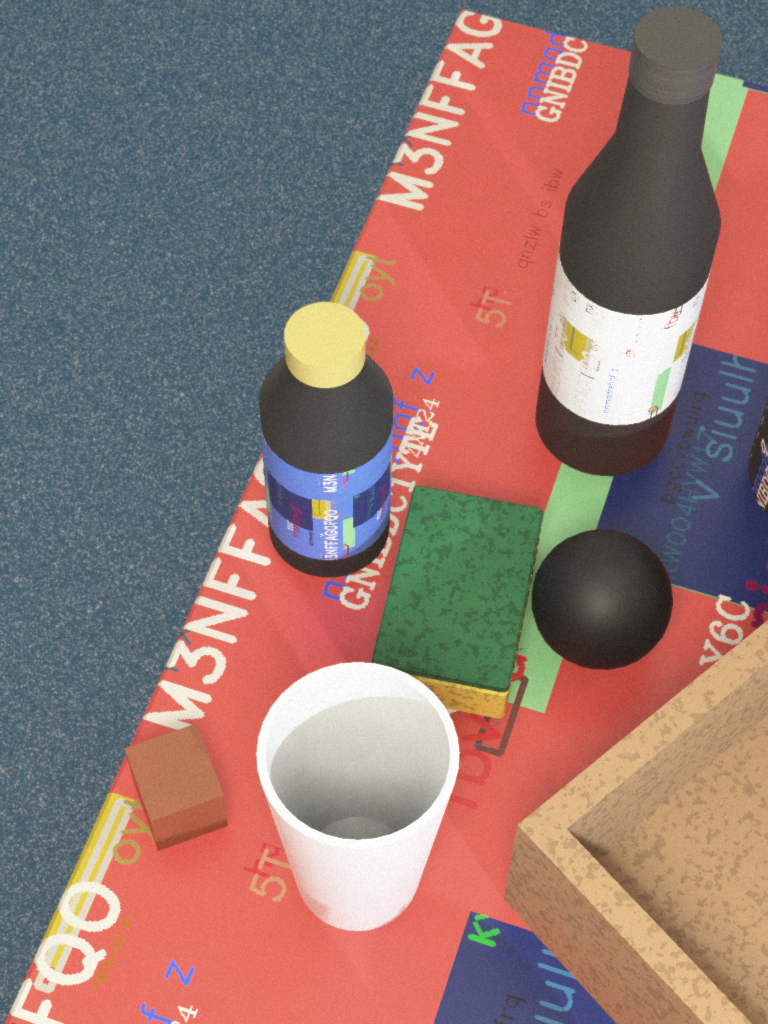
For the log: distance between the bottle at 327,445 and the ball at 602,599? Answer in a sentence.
A string stretched from the bottle at 327,445 to the ball at 602,599 would measure 12.3 centimeters.

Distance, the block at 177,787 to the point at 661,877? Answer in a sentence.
In the real scene, the block at 177,787 and the point at 661,877 are separated by 18.9 centimeters, point to point.

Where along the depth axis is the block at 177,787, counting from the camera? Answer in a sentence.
From the lens, the block at 177,787 is about 71.2 centimeters away.

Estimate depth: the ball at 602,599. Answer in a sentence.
In camera coordinates, the ball at 602,599 has a depth of 73.0 centimeters.

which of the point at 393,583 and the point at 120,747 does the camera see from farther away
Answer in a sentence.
Of the point at 393,583 and the point at 120,747, the one with the larger depth is the point at 120,747.

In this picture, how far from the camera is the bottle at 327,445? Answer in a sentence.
Measured from the camera, the bottle at 327,445 is 71.3 centimeters away.

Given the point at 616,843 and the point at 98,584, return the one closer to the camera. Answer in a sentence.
The nearer to the camera, of the point at 616,843 and the point at 98,584, is the point at 616,843.

